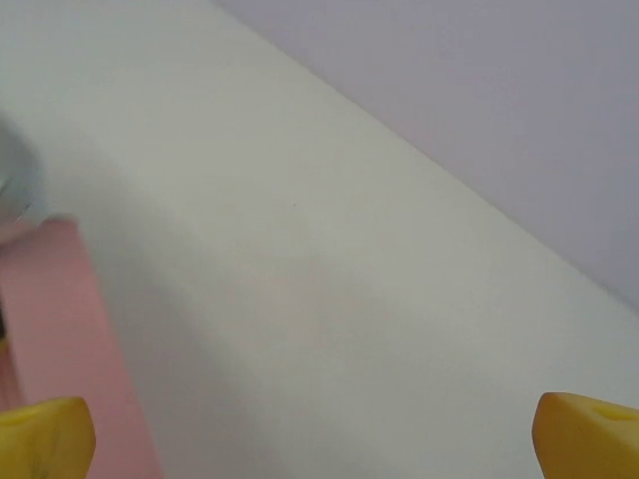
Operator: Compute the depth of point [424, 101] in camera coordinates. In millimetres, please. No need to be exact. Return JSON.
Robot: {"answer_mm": 519}
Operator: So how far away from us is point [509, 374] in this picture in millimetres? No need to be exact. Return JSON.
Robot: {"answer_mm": 384}
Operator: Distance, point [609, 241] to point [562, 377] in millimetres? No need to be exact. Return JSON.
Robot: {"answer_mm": 161}
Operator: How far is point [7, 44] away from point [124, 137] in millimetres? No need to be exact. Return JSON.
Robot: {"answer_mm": 163}
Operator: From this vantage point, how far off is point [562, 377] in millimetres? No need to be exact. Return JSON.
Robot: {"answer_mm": 403}
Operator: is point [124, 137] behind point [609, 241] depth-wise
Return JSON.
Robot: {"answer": false}
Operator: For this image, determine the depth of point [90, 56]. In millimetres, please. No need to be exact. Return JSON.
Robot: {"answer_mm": 463}
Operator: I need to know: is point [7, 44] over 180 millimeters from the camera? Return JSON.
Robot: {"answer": true}
